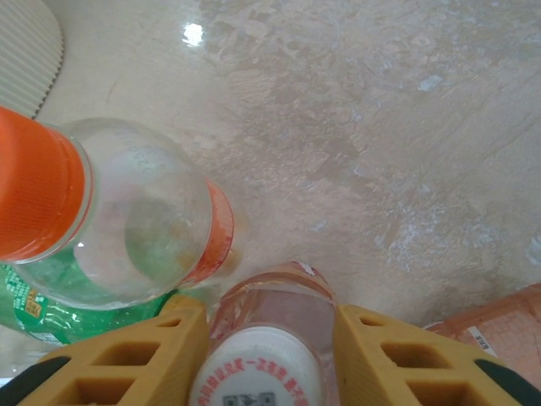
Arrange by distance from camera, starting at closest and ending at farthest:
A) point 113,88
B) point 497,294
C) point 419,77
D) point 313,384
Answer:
point 313,384 < point 497,294 < point 419,77 < point 113,88

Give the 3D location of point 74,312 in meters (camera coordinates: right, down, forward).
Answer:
(-0.092, 0.053, 0.158)

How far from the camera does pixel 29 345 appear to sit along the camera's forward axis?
0.214 metres

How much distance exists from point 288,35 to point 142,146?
0.177m

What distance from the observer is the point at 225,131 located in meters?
0.225

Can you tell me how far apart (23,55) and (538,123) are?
0.329 m

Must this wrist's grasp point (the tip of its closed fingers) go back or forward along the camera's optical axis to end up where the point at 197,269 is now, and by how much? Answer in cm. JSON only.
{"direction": "forward", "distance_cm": 3.6}

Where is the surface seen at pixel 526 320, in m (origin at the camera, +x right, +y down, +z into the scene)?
(0.109, 0.051, 0.140)

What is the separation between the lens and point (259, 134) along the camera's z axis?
222 millimetres

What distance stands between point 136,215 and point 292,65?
17.6 centimetres

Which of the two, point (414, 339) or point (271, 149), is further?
point (271, 149)

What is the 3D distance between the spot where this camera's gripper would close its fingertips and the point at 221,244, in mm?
58

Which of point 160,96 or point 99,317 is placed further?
point 160,96

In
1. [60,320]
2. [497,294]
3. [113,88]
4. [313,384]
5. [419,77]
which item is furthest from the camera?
[113,88]

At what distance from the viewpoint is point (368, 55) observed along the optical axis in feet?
0.732

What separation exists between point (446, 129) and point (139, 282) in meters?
0.199

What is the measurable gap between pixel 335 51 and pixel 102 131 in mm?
184

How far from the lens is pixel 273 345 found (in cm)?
7.2

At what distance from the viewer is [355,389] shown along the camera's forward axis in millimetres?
72

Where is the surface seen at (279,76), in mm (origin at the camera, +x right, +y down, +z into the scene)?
(7, -85, 228)

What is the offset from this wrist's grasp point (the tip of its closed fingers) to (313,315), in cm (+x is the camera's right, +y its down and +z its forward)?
(1.4, 0.3, 1.2)

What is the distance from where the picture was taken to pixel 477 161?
8.00 inches

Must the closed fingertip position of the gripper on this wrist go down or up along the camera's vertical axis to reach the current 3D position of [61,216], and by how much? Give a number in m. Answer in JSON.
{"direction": "up", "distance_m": 0.031}

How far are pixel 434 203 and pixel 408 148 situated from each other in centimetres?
3.7

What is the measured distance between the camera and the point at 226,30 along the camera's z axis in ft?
0.782

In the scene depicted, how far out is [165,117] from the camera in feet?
0.760

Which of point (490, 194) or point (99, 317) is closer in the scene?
point (99, 317)
